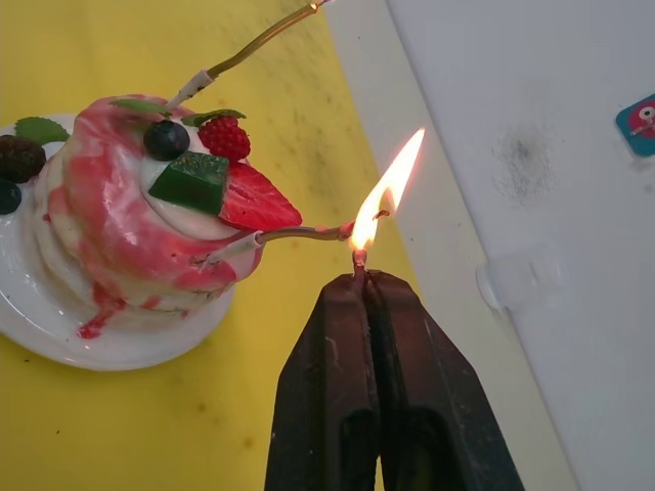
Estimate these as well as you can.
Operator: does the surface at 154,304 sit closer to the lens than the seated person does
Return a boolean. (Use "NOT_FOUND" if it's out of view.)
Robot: NOT_FOUND
Operator: Do you see a burning match anywhere? Return a boolean.
Robot: True
